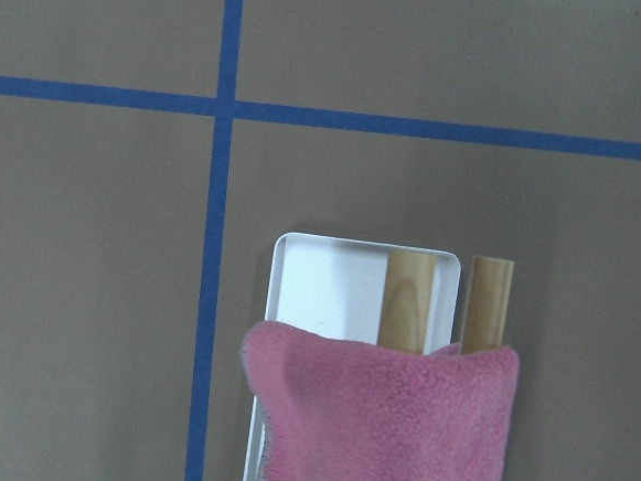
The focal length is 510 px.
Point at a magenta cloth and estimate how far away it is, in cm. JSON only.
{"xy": [372, 425], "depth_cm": 15.8}
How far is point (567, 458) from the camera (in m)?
0.310
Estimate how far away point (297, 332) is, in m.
0.186
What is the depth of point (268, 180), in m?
0.289
